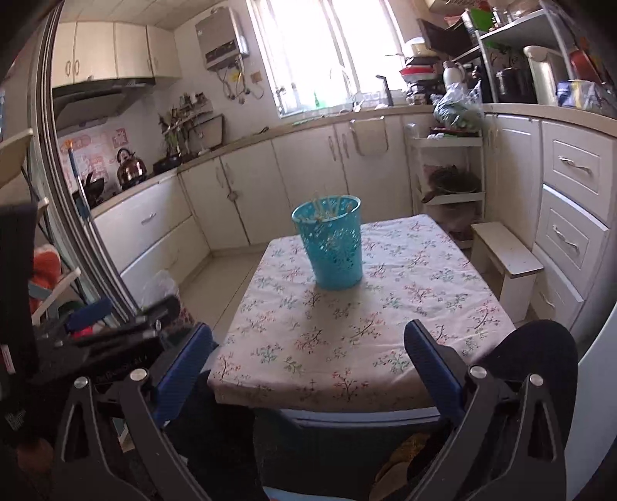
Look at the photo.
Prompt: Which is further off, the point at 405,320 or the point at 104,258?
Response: point at 104,258

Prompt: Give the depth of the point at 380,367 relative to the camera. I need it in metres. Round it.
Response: 0.3

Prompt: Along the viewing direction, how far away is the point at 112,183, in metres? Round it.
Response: 1.3

